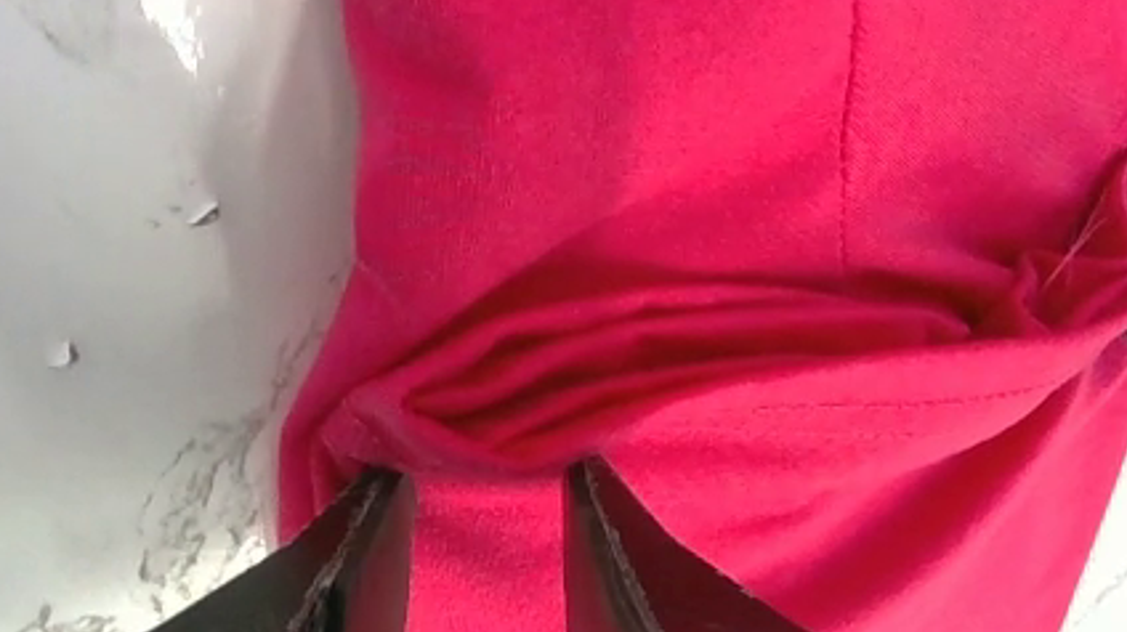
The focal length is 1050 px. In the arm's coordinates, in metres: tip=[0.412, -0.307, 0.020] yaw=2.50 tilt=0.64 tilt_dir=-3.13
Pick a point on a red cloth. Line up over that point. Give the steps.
Red cloth: pixel (812, 65)
Going straight down, the gripper lands at: (476, 479)
Gap right in the picture ~ 0.057 m
Gap up in the picture ~ 0.051 m
Picture right, in the arm's axes = (cos(yaw), sin(yaw)) = (cos(2.50), sin(2.50)) = (-0.801, 0.598)
Picture up, in the arm's axes = (-sin(yaw), cos(yaw)) = (-0.598, -0.801)
Move = gap right * picture right + gap up * picture up = 0.057 * (-0.801, 0.598) + 0.051 * (-0.598, -0.801) = (-0.076, -0.007) m
New position = tip + move = (0.412, -0.307) + (-0.076, -0.007) = (0.336, -0.314) m
Distance to move = sqrt((-0.076)**2 + (-0.007)**2) = 0.076 m
Lined up already (within 0.02 m)? 0.076 >= 0.02, so no
